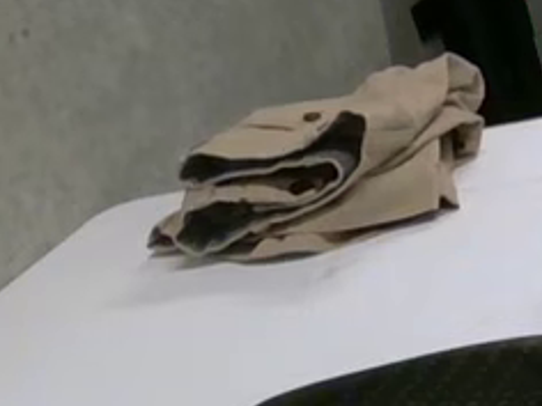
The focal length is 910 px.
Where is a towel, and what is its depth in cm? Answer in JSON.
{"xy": [313, 175], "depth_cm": 65.8}
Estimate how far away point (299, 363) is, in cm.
51.5
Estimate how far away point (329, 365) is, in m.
0.50
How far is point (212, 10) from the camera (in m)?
1.25
